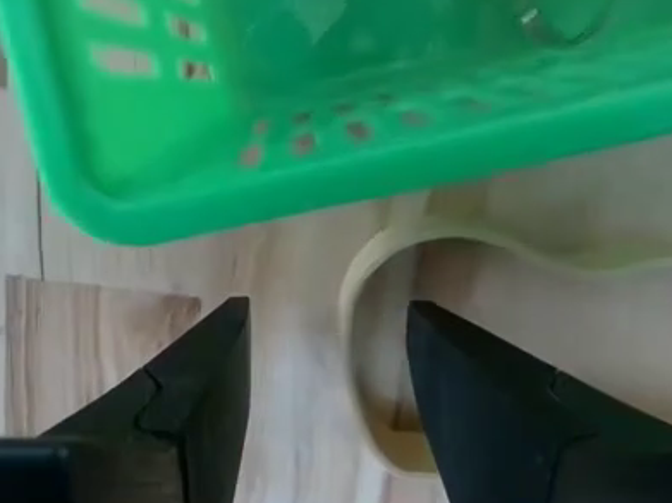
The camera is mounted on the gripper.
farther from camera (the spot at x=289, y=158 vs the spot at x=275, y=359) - the spot at x=275, y=359
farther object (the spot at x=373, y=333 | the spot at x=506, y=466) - the spot at x=373, y=333
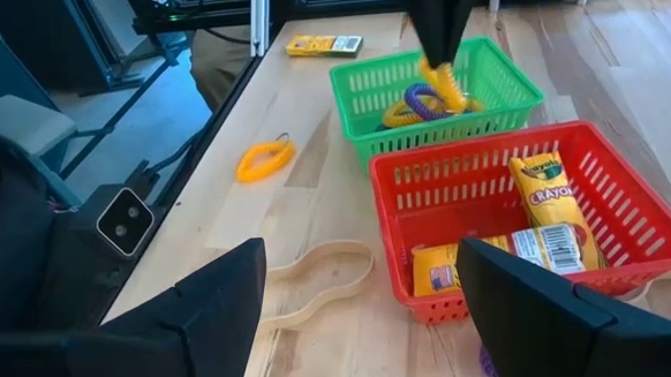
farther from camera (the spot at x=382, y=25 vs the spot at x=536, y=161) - the spot at x=382, y=25
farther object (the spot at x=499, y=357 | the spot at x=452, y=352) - the spot at x=452, y=352
